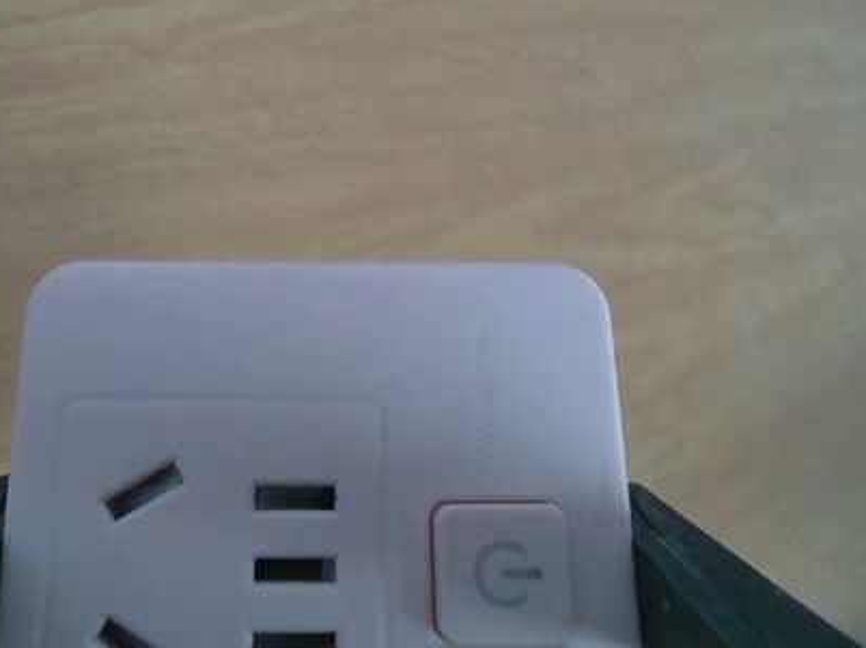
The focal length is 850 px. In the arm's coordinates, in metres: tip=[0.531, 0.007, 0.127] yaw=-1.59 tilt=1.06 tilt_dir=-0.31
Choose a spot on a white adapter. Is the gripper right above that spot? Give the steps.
White adapter: pixel (317, 515)
Where the gripper would land: (319, 526)
Gap right in the picture ≈ -0.009 m
Gap up in the picture ≈ -0.003 m
Picture right, in the arm's axes = (cos(yaw), sin(yaw)) = (cos(-1.59), sin(-1.59)) = (-0.019, -1.000)
Picture up, in the arm's axes = (-sin(yaw), cos(yaw)) = (1.000, -0.019)
Move = gap right × picture right + gap up × picture up = -0.009 × (-0.019, -1.000) + (-0.003) × (1.000, -0.019) = (-0.003, 0.009) m
Goal = tip + move = (0.531, 0.007) + (-0.003, 0.009) = (0.528, 0.016) m
Distance to move = √((-0.003)² + 0.009²) = 0.009 m
Lined up (within 0.02 m)? 0.009 < 0.02, so yes
